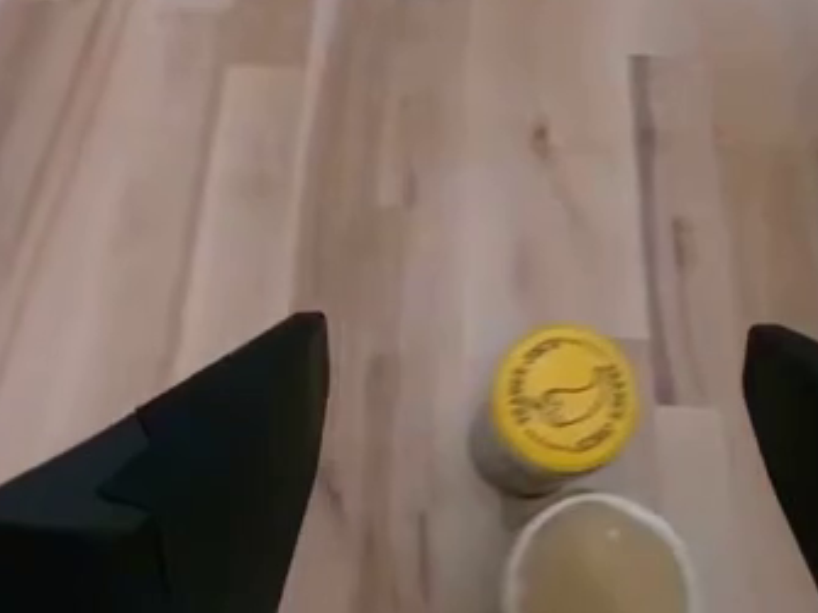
Prompt: Direction to move the tan-lidded jar at (599, 580) so it's aligned with the gripper (right/left, image frame)?
Response: left

Prompt: So if the yellow-lidded jar at (557, 394) were to go to where the tan-lidded jar at (599, 580) is, what's that move in the camera's left/right, up/down and forward/back? (in centimetres)
Response: right by 1.0 centimeters, down by 5.1 centimeters, back by 2.1 centimeters

